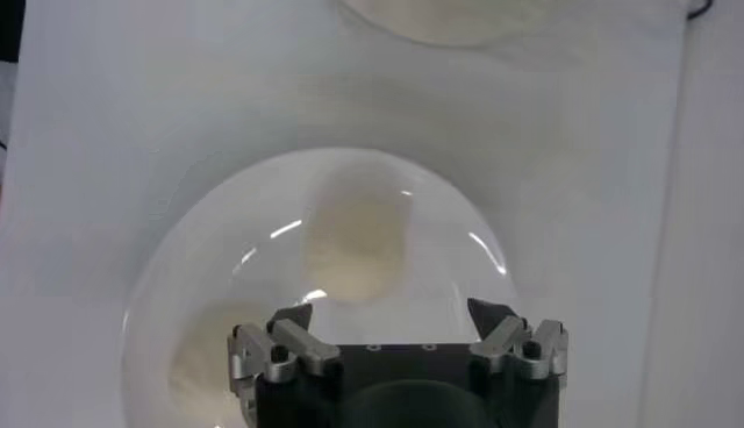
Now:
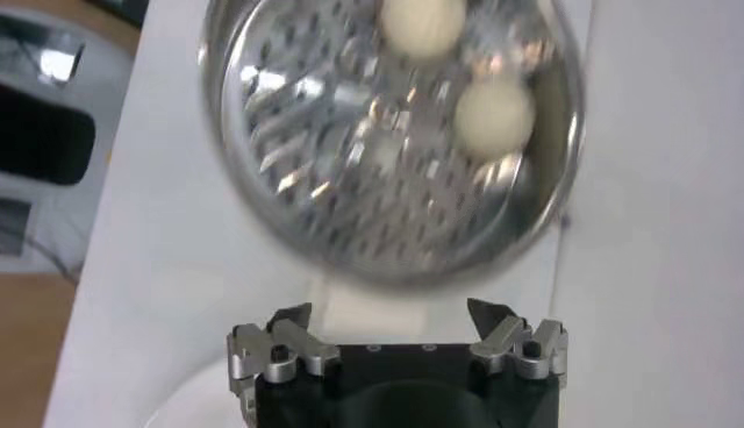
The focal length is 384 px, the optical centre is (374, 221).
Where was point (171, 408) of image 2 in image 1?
[187, 243]
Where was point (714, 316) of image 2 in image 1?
out of view
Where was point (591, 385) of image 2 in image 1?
[724, 233]
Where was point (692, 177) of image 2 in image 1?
out of view
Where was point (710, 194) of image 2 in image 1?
out of view
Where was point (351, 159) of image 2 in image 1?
out of view
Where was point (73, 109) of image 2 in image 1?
out of view
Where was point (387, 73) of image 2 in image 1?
out of view
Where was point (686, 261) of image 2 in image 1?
out of view
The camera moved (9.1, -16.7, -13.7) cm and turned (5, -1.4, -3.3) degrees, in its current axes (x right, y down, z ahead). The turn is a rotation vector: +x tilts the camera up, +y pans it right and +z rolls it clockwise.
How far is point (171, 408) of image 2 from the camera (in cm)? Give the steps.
Match in image 1: (187, 243)
Lens distortion: small
Without the rotation = (187, 243) rotated by (-5, 1.4, 3.3) degrees = (195, 266)
Disparity in y = 266 - 408 = -142 px
Pixels from centre = 266 - 221 = 45 px
Depth = (focal length × move down - pixels from centre × move ahead) / disparity = (384 × (-16.7) - 45 × (-13.7)) / (-142) = (-6412.8 - (-616.5)) / (-142) = -5796.3 / (-142) = 40.8 cm
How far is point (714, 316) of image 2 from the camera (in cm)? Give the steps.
Match in image 1: out of view, so can't triangulate
Estimated depth ≈ 61.6 cm
